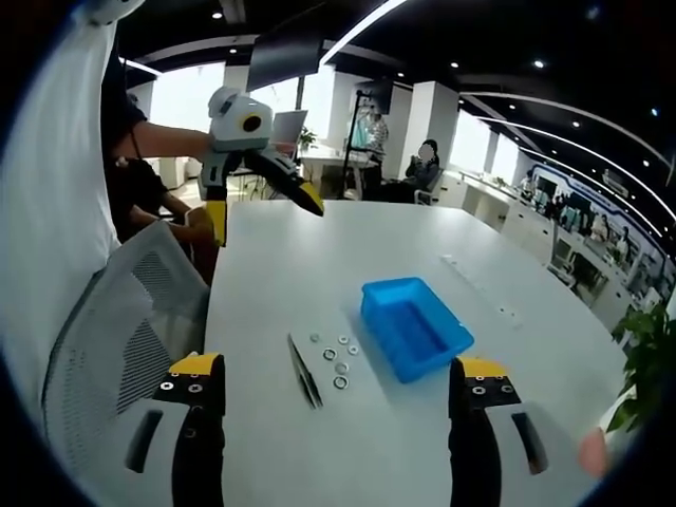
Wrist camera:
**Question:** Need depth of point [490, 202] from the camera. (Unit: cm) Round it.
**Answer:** Maybe 273 cm.

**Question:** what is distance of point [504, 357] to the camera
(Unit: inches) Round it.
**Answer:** Roughly 12 in.

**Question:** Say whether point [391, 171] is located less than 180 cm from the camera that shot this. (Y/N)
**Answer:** N

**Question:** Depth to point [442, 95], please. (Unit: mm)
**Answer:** About 3035 mm.

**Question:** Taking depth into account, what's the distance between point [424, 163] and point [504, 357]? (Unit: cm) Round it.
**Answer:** 243 cm

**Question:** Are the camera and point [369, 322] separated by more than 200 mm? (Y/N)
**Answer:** Y

